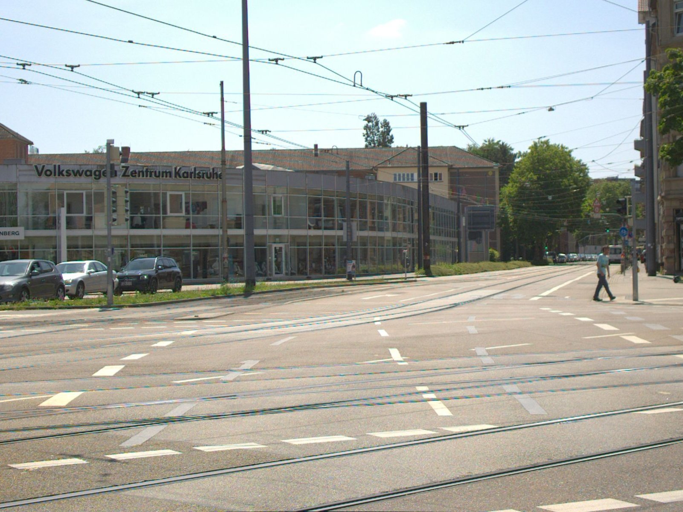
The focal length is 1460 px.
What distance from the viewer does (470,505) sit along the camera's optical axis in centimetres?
833

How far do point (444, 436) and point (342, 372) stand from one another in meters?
6.37

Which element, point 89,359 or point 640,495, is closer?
point 640,495

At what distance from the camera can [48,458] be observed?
1025 centimetres

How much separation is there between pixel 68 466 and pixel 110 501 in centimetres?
150

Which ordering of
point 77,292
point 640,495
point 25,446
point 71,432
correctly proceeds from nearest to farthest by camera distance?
point 640,495
point 25,446
point 71,432
point 77,292

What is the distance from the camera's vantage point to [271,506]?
817cm

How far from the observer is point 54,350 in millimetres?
22756

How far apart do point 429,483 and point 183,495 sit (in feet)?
4.94

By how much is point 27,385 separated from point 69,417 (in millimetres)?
3621

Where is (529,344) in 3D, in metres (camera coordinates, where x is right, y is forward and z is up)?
(2.83, 22.06, -1.33)

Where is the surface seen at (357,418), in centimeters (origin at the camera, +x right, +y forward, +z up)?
(13, 1245, -138)

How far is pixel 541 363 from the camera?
18597 mm

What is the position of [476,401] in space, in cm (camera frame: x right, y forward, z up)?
(128, 1392, -138)

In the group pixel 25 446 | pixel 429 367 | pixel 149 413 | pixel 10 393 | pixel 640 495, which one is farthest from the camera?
pixel 429 367

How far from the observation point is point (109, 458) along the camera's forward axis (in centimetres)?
1023

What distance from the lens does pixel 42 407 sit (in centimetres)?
1380

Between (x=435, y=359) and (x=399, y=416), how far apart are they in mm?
7219

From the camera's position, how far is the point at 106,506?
8.28 meters

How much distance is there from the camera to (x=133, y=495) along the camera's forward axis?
342 inches

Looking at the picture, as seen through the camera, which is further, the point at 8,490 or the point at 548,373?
the point at 548,373

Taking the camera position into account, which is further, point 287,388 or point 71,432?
point 287,388

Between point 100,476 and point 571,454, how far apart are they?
320 centimetres
